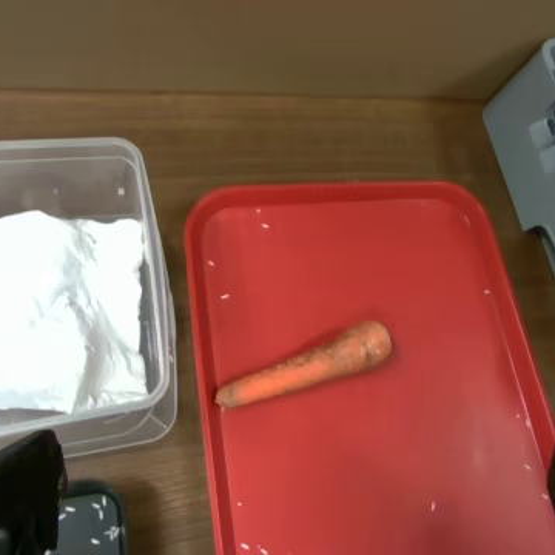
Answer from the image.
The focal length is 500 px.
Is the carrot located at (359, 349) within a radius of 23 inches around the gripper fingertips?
Yes
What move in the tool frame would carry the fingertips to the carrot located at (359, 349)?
Right 1.5 inches, then down 6.0 inches, then forward 10.3 inches
